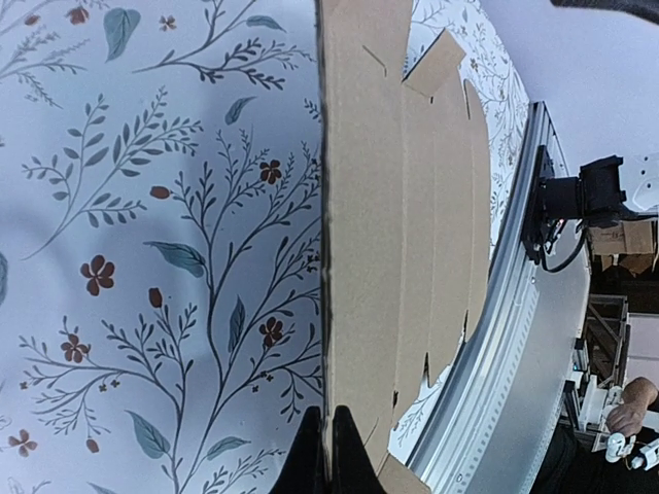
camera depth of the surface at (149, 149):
0.148 m
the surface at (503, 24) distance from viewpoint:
0.438 m
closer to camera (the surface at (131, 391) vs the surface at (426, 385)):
the surface at (131, 391)
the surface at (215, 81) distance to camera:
0.168 m
